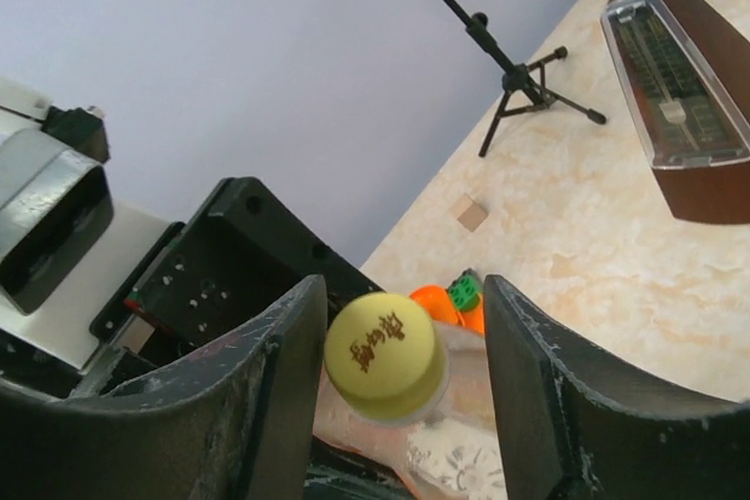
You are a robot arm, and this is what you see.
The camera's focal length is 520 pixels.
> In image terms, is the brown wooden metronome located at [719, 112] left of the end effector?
nope
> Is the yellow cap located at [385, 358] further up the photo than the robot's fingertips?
nope
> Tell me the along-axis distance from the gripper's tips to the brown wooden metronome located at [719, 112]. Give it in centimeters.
20.1 cm
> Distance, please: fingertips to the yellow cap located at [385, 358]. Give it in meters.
0.028 m
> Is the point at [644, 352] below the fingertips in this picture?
yep
